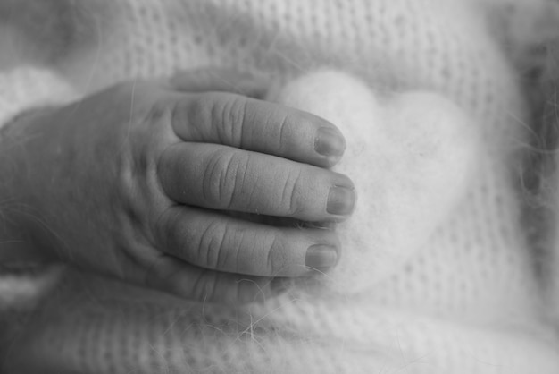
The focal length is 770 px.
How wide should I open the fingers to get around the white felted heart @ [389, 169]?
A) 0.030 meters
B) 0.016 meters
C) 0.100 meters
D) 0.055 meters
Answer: A
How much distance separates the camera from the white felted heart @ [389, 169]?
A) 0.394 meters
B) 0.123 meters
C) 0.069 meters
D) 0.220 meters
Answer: B
